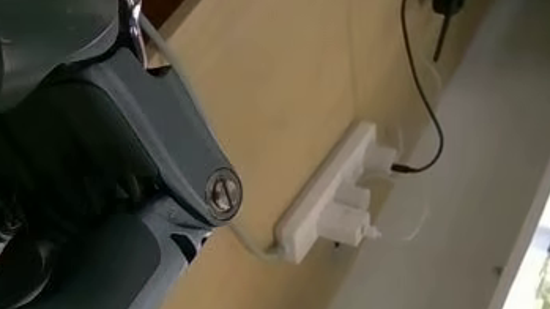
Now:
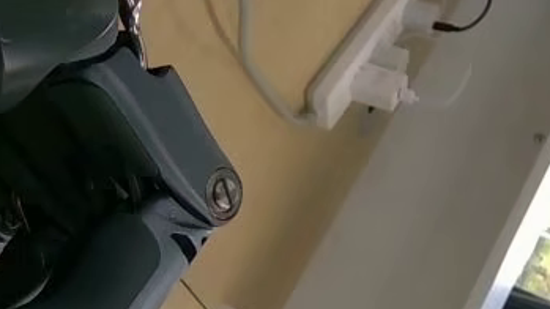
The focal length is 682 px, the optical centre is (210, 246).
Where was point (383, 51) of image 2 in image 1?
[346, 190]
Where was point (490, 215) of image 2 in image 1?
out of view
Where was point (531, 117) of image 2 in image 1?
[489, 251]
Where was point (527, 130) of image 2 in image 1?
[486, 262]
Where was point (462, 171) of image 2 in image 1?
[427, 302]
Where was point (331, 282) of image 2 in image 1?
out of view
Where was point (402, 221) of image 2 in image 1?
out of view
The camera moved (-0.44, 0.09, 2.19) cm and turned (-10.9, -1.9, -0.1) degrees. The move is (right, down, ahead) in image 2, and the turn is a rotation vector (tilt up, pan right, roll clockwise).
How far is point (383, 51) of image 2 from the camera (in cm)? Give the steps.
Match in image 1: (346, 190)
Lens distortion: small
With the camera's turn undone = (346, 190) rotated by (10.9, 1.9, 0.1) degrees = (375, 55)
Parallax in x = 375 − 383 = -8 px, too small to triangulate
Depth by eye ≈ 71.6 cm
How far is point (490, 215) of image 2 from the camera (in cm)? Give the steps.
Match in image 1: out of view, so can't triangulate
Depth by eye ≈ 80.5 cm
